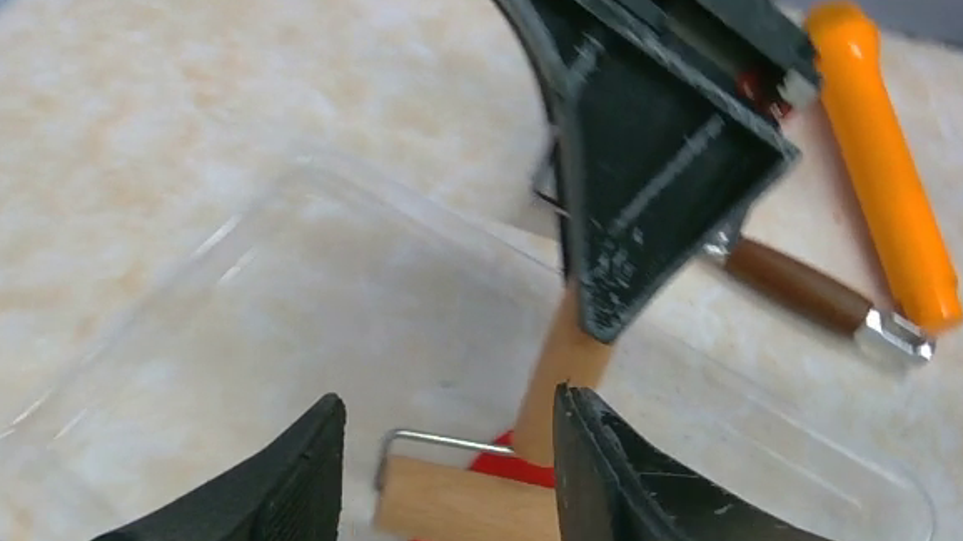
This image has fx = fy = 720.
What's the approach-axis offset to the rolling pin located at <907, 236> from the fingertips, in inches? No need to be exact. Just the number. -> 8
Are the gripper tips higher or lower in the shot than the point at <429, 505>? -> higher
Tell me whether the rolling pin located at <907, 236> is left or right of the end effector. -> right
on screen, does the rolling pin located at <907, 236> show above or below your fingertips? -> above
